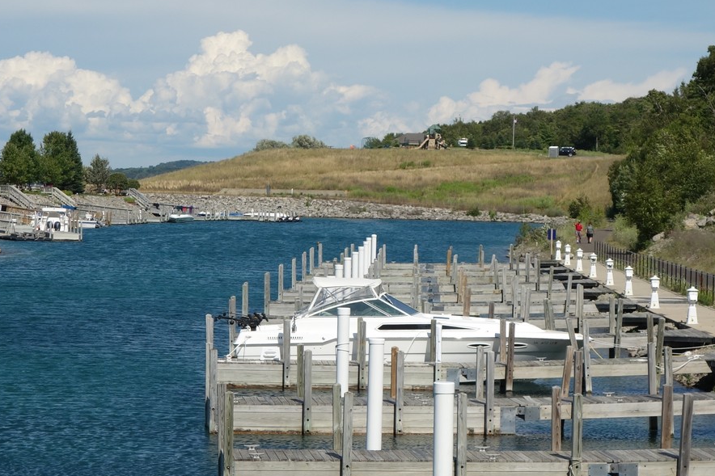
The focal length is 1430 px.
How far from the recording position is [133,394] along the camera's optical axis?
3724 cm

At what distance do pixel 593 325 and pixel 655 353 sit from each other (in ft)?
28.9

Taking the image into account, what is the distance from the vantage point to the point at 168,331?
53.6 meters

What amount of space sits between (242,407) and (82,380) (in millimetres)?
12029

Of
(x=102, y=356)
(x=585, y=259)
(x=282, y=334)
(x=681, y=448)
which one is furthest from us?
(x=585, y=259)

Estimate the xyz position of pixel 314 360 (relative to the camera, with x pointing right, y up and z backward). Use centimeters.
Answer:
(-104, -295, -3439)

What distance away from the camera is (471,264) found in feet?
243

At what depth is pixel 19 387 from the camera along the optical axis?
38635 mm

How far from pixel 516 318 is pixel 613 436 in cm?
1171

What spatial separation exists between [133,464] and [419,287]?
2512cm

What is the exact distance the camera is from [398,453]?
22599 millimetres

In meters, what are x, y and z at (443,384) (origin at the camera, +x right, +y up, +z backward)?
(1.12, -1.90, -18.51)

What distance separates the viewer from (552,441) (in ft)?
76.8

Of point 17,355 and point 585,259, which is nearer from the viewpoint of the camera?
point 17,355

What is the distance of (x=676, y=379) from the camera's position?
3517 cm

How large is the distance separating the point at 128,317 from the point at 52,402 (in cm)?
2418

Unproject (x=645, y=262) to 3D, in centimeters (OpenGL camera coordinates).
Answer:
(1254, -106, -6204)

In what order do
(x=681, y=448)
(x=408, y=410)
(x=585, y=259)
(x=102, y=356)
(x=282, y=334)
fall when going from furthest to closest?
(x=585, y=259) → (x=102, y=356) → (x=282, y=334) → (x=408, y=410) → (x=681, y=448)

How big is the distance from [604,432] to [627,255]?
4264cm

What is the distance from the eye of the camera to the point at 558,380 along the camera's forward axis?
37915mm

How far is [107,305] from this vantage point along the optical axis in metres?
65.7

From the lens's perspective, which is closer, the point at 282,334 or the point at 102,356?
the point at 282,334

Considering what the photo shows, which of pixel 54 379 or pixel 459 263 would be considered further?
pixel 459 263
